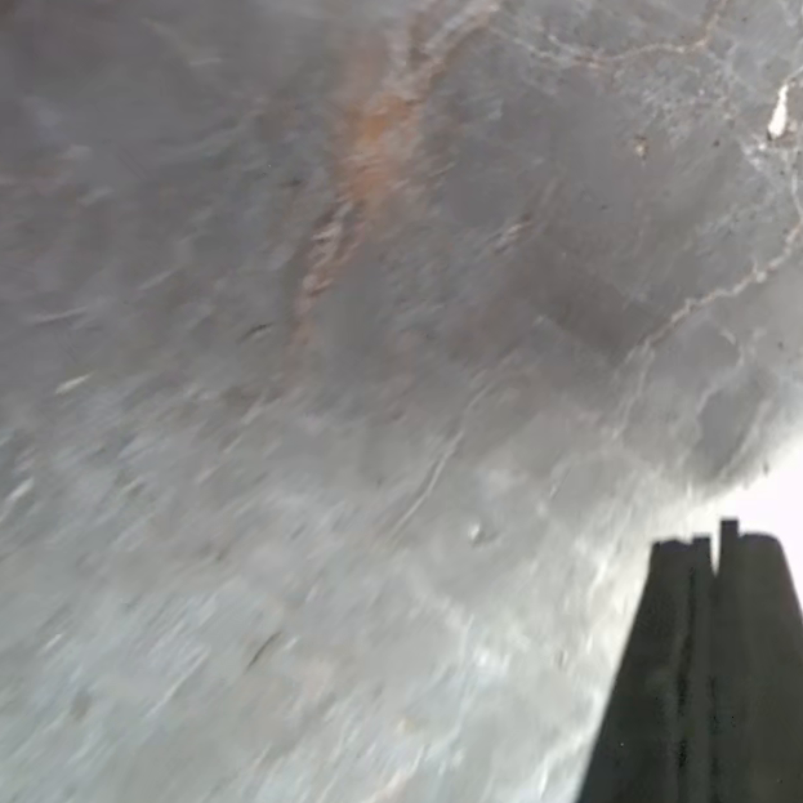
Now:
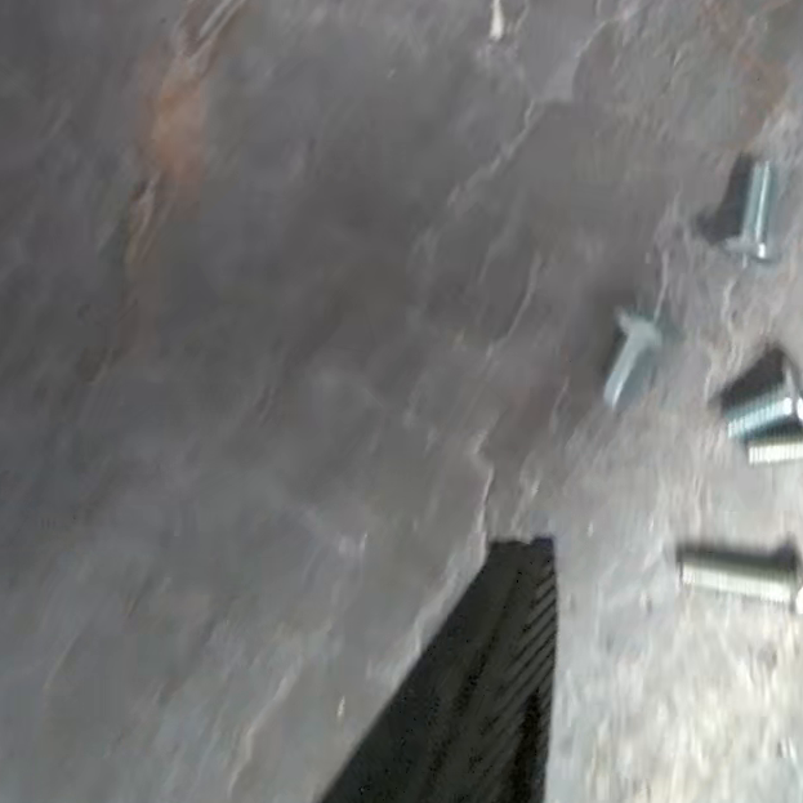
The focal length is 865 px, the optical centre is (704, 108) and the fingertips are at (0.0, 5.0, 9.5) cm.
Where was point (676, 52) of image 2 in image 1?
out of view
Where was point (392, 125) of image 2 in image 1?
[628, 211]
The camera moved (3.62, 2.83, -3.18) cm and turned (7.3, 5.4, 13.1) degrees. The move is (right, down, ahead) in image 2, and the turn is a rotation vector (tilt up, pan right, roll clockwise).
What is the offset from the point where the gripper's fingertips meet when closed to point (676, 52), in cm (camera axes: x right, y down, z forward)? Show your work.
Match in image 1: out of view, so can't triangulate
Estimated depth ≈ 15.1 cm
Right of the camera = (x - centre x) · depth / focal length = (676 - 704) · 15.1 / 865 = -0.5 cm
Down from the camera = (y - centre y) · depth / focal length = (52 - 108) · 15.1 / 865 = -1.0 cm
Offset = (right, down, depth) - fingertips = (-0.5, -1.0, 15.1) - (0.0, 5.0, 9.5) = (-0.5, -6.0, 5.6) cm
Between the fingers? no
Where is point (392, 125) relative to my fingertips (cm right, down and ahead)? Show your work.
Match in image 1: (628, 211)
Lens distortion: small
Corrected for the turn = (628, 211) rotated by (-7.3, -5.4, -13.1) degrees = (582, 351)
Shift in y = 351 - 125 = 226 px
Pixels from centre = 351 - 108 = 243 px
Depth = (focal length · move down - pixels from centre · move ahead) / shift = (865 · 2.83 - 243 · (-3.18)) / 226 = (2447.95 - (-772.74)) / 226 = 3220.69 / 226 = 14.3 cm
Right of the camera = (x - centre x) · depth / focal length = (392 - 704) · 14.3 / 865 = -5.2 cm
Down from the camera = (y - centre y) · depth / focal length = (125 - 108) · 14.3 / 865 = 0.3 cm
Offset = (right, down, depth) - fingertips = (-5.2, 0.3, 14.3) - (0.0, 5.0, 9.5) = (-5.2, -4.7, 4.8) cm
Between the fingers? no
